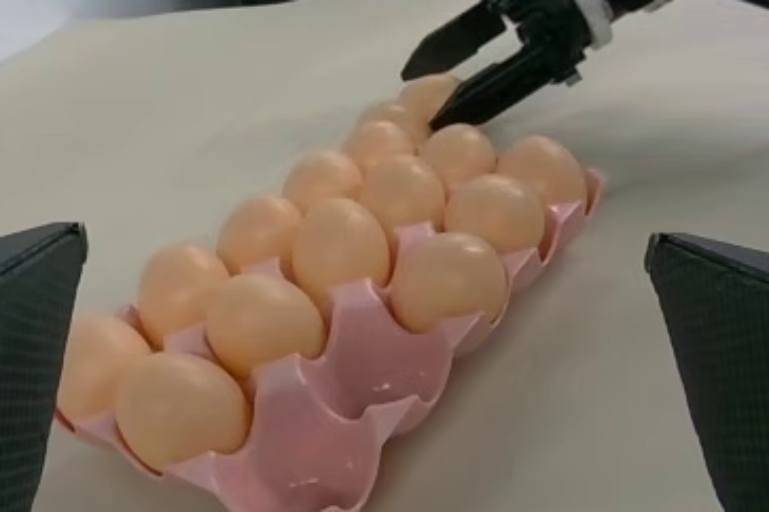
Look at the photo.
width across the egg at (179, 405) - 3.8cm
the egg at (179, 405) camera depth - 24.6cm
